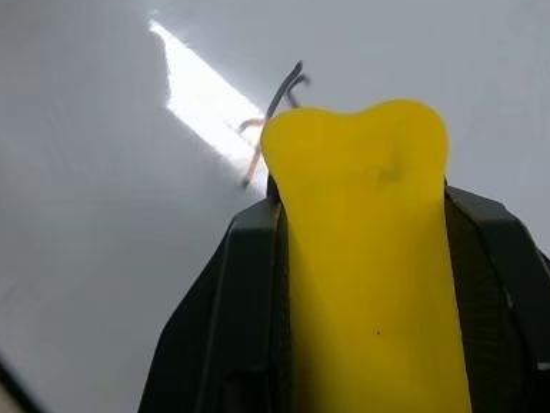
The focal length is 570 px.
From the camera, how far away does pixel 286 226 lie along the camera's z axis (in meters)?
0.093

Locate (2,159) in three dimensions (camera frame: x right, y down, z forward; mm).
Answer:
(-79, -14, 167)

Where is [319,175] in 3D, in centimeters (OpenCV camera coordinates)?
(0.8, -0.6, 9.8)

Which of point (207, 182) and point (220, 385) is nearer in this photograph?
point (220, 385)

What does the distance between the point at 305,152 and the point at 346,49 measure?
8.3 centimetres

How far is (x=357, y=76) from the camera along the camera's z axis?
16.9cm

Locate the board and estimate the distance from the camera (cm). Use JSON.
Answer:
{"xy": [500, 50], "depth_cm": 17.0}

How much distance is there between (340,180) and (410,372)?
0.109 ft

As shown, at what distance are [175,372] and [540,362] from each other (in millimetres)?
40

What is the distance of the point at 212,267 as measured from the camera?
3.08 inches

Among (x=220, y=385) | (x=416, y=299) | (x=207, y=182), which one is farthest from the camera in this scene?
(x=207, y=182)

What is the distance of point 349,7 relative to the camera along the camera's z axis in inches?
6.89

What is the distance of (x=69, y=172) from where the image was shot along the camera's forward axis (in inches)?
6.49

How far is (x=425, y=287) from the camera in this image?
0.088 m

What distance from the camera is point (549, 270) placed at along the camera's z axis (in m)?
0.071

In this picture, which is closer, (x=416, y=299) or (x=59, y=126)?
(x=416, y=299)

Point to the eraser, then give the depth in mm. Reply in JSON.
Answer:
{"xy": [372, 277], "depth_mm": 90}

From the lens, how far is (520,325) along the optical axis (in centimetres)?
6.3

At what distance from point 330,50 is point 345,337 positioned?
0.360 ft
